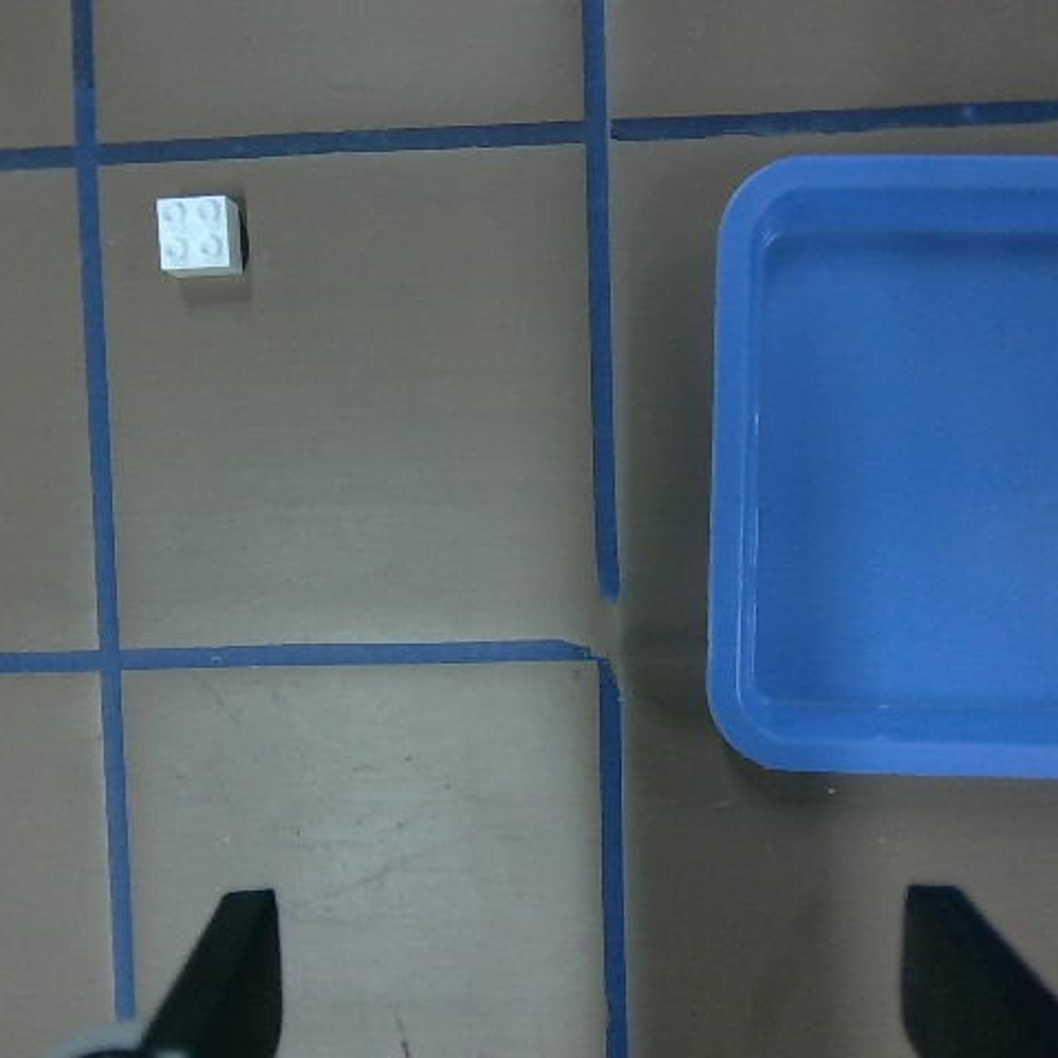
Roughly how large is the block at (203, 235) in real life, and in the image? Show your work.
Physical span ≈ 3.9 cm
Edges: (158, 238), (246, 234)
Apparent span = √((246 − 158)² + (238 − 234)²) = 88 px
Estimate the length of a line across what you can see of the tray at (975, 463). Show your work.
Physical span ≈ 26.4 cm
Edges: (962, 157), (962, 774)
Apparent span = 774 − 157 = 617 px
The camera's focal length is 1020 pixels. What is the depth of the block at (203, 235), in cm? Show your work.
Distance from the camera = focal length × physical span ÷ apparent span = 1020 × 3.9 ÷ 88 = 45.2 cm
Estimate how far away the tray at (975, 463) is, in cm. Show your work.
Distance from the camera = focal length × physical span ÷ apparent span = 1020 × 26.4 ÷ 617 = 43.6 cm
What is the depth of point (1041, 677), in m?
0.468
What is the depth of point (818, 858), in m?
0.479
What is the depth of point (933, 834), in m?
0.476
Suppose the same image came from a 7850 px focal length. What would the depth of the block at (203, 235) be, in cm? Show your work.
Distance from the camera = focal length × physical span ÷ apparent span = 7850 × 3.9 ÷ 88 = 347.9 cm
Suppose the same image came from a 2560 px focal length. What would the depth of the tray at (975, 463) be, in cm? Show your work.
Distance from the camera = focal length × physical span ÷ apparent span = 2560 × 26.4 ÷ 617 = 109.5 cm
